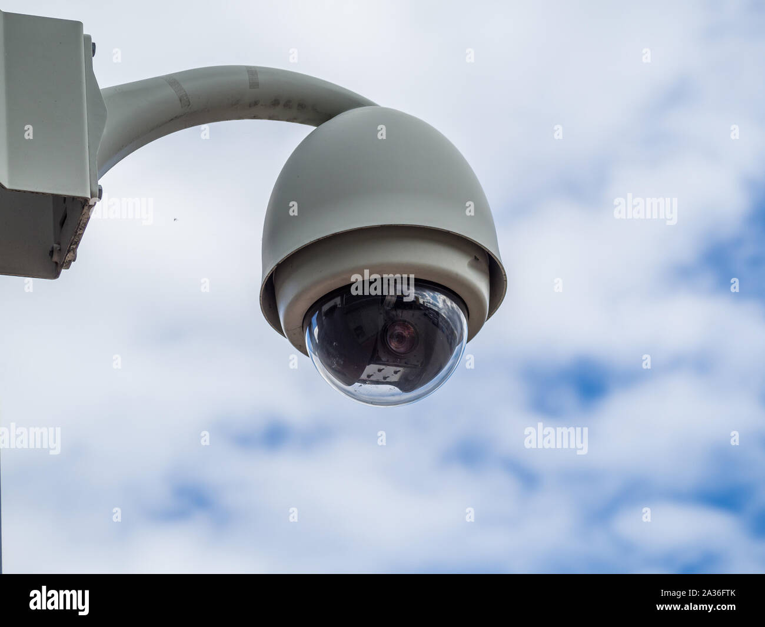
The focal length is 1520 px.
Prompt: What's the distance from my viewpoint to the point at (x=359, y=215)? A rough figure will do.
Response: 1.4 m

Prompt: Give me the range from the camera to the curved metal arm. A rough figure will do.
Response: 1.4 m

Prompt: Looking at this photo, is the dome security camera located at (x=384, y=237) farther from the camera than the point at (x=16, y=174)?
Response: yes

